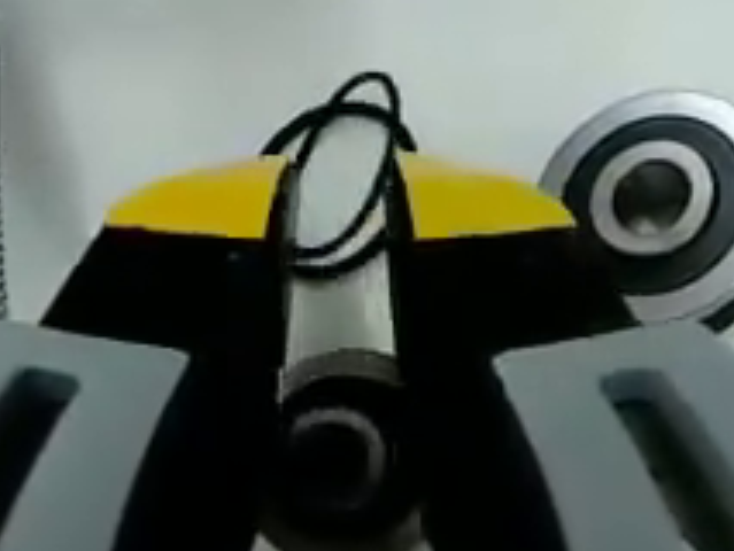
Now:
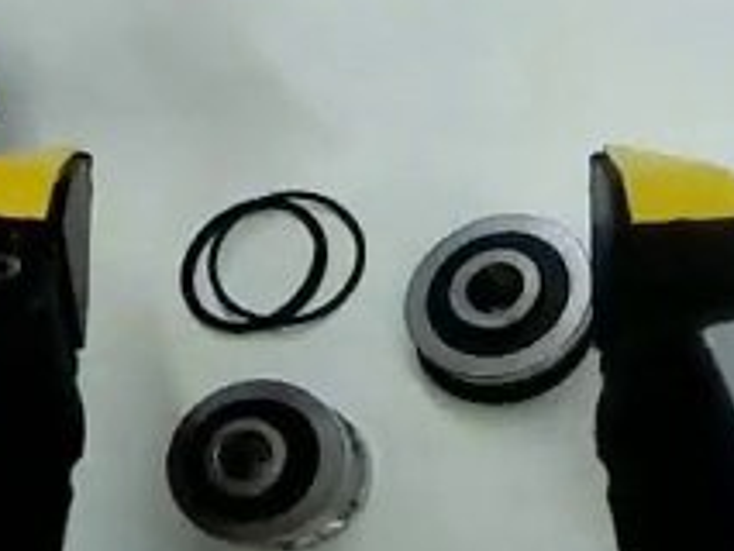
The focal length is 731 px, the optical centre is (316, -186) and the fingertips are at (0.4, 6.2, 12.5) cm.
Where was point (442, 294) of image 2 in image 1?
[579, 210]
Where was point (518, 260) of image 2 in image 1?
[679, 154]
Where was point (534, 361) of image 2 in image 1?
[712, 295]
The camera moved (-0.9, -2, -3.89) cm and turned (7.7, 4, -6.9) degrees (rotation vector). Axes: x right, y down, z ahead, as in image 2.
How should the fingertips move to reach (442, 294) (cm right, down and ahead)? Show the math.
Same point in image 1: (579, 210)
Lens distortion: too large to triangulate
Depth by eye ≈ 13.4 cm
Right of the camera ≈ 2.8 cm
Down from the camera ≈ 10.6 cm
Offset = (right, down, depth) - fingertips = (2.8, 10.6, 13.4) - (0.4, 6.2, 12.5) = (2.4, 4.4, 0.9) cm
Between the fingers? no
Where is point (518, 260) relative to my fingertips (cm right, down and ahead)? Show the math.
Same point in image 1: (679, 154)
Lens distortion: too large to triangulate
Depth by eye ≈ 13.2 cm
Right of the camera ≈ 4.4 cm
Down from the camera ≈ 9.6 cm
Offset = (right, down, depth) - fingertips = (4.4, 9.6, 13.2) - (0.4, 6.2, 12.5) = (4.0, 3.4, 0.7) cm
Between the fingers? no
